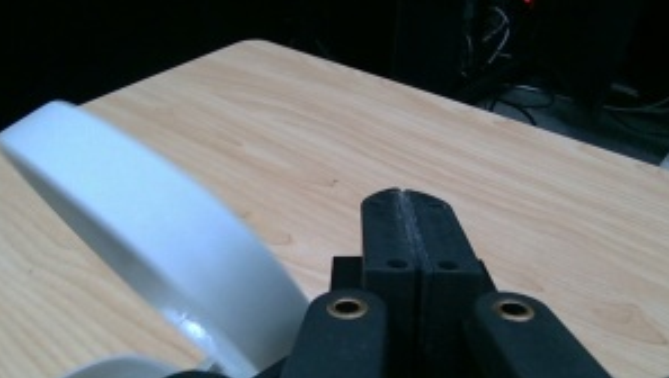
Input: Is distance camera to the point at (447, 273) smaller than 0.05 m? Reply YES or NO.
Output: NO
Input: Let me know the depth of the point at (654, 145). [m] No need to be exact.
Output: ~1.63 m
